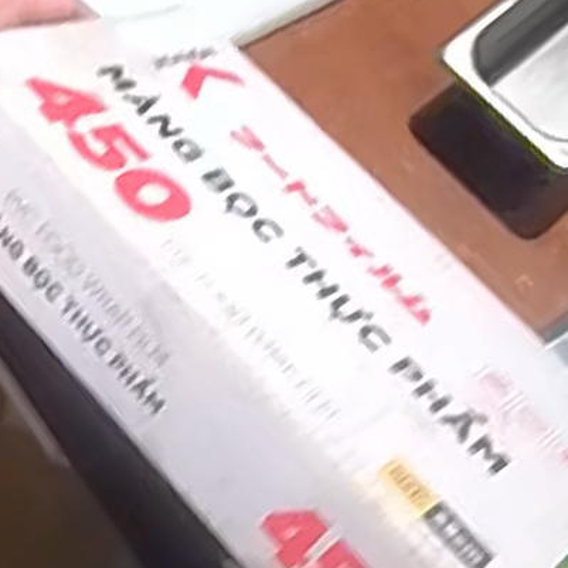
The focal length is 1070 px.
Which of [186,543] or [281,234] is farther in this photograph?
[186,543]

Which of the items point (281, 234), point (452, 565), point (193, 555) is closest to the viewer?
point (452, 565)

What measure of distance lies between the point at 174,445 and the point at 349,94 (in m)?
0.36

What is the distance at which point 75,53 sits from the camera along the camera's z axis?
0.46 m

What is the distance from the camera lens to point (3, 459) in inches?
56.70

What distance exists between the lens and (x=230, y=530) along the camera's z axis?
365 mm

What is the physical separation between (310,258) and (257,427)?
8.8cm

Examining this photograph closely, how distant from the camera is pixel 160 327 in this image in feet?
1.25

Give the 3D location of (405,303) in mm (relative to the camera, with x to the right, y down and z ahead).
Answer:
(49, 8, 434)

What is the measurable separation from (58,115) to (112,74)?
0.04 metres

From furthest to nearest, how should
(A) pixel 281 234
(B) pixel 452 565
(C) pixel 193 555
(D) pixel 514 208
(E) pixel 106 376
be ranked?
(C) pixel 193 555 > (D) pixel 514 208 > (A) pixel 281 234 > (E) pixel 106 376 > (B) pixel 452 565

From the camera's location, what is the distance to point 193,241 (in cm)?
40.2

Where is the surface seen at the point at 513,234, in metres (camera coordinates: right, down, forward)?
(0.139, -0.030, 0.654)

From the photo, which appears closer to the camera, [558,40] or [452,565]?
[452,565]

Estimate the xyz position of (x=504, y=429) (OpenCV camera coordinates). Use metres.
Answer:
(0.085, 0.056, 0.404)

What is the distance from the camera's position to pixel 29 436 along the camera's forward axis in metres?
1.45

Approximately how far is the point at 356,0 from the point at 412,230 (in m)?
0.28

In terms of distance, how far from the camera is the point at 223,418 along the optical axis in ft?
1.22

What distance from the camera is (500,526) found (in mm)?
366

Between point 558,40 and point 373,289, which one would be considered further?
point 558,40

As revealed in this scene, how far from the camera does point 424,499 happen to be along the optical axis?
1.175ft

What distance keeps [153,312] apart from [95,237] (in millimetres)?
36
